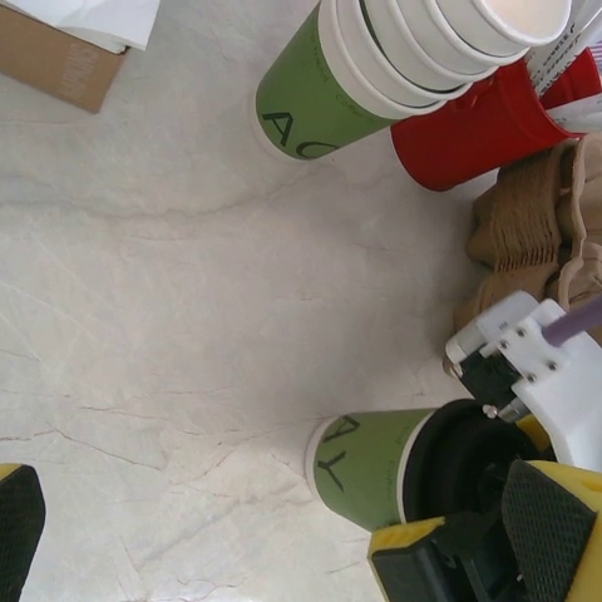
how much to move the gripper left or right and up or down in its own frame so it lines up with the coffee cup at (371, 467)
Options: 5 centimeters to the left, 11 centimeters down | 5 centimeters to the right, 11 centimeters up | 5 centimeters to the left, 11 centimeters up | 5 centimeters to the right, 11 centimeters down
5 centimeters to the right, 11 centimeters down
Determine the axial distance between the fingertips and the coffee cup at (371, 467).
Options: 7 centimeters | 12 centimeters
12 centimeters
